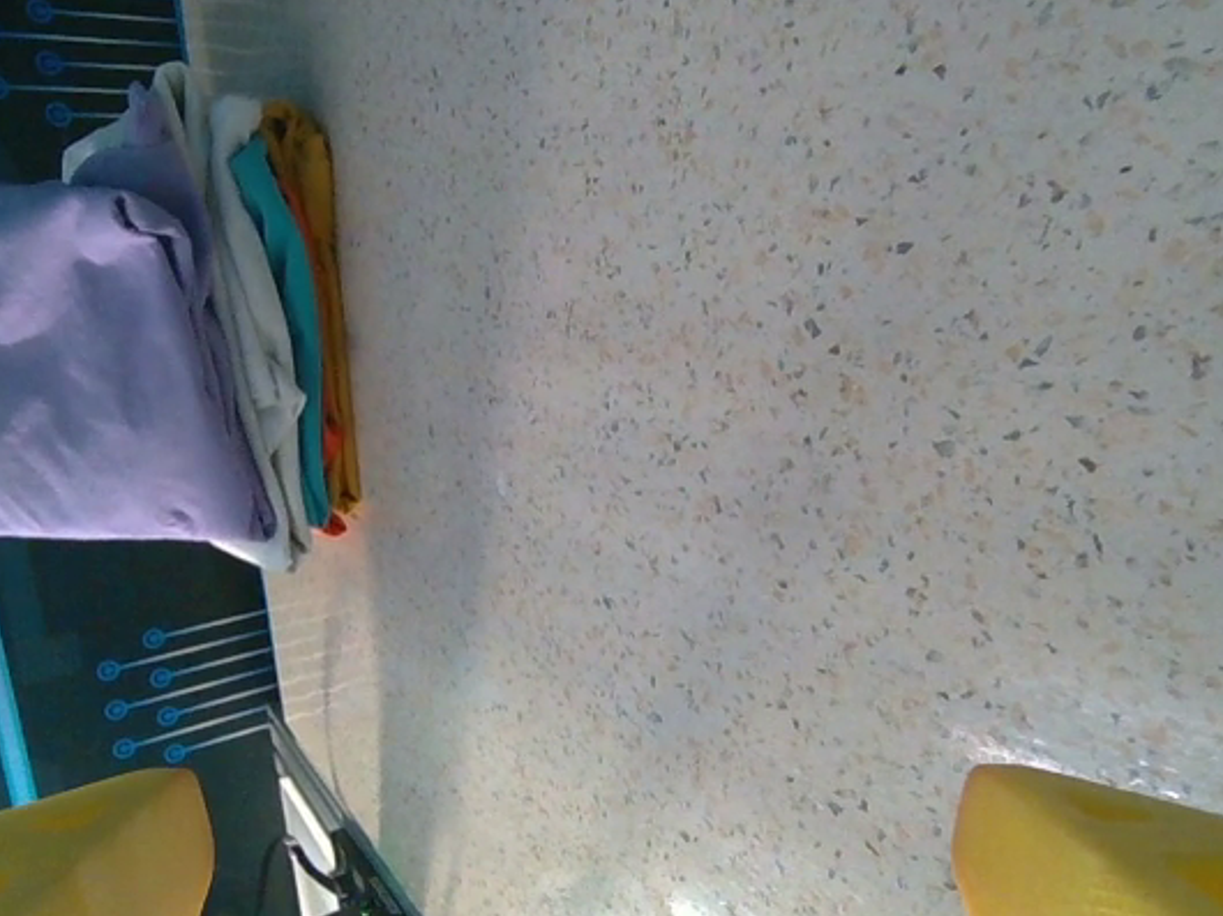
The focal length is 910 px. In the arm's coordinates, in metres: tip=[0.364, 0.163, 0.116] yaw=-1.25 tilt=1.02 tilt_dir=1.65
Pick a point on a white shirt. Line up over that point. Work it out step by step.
White shirt: pixel (252, 377)
Where the gripper would land: (1123, 597)
Gap right in the image ≈ -0.373 m
Gap up in the image ≈ -0.002 m
Image right, in the arm's axes = (cos(yaw), sin(yaw)) = (cos(-1.25), sin(-1.25)) = (0.315, -0.949)
Image up, in the arm's axes = (-sin(yaw), cos(yaw)) = (0.949, 0.315)
Move = gap right × image right + gap up × image up = -0.373 × (0.315, -0.949) + (-0.002) × (0.949, 0.315) = (-0.119, 0.353) m
Goal = tip + move = (0.364, 0.163) + (-0.119, 0.353) = (0.245, 0.516) m
Distance to move = √((-0.119)² + 0.353²) = 0.373 m
Lined up to begin with (within 0.02 m)? 0.373 ≥ 0.02, so no
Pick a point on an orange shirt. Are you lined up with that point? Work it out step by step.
Orange shirt: pixel (328, 261)
Where the gripper would land: (1123, 597)
Gap right in the image ≈ -0.387 m
Gap up in the image ≈ 0.051 m
Image right, in the arm's axes = (cos(yaw), sin(yaw)) = (cos(-1.25), sin(-1.25)) = (0.315, -0.949)
Image up, in the arm's axes = (-sin(yaw), cos(yaw)) = (0.949, 0.315)
Move = gap right × image right + gap up × image up = -0.387 × (0.315, -0.949) + 0.051 × (0.949, 0.315) = (-0.074, 0.383) m
Goal = tip + move = (0.364, 0.163) + (-0.074, 0.383) = (0.290, 0.546) m
Distance to move = √((-0.074)² + 0.383²) = 0.390 m
Lined up (within 0.02 m)? 0.390 ≥ 0.02, so no
